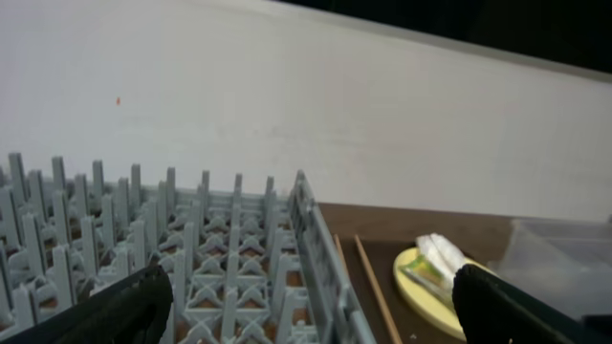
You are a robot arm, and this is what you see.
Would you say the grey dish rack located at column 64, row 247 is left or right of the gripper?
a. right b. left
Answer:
b
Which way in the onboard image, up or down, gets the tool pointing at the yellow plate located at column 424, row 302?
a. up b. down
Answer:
b
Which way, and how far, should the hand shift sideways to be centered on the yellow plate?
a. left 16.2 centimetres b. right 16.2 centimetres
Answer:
b
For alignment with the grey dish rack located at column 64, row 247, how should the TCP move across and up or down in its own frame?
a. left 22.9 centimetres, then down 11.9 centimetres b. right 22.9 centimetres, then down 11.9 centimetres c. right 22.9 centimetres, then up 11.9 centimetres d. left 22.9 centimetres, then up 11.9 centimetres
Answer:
a
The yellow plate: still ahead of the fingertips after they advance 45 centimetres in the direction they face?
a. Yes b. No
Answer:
b
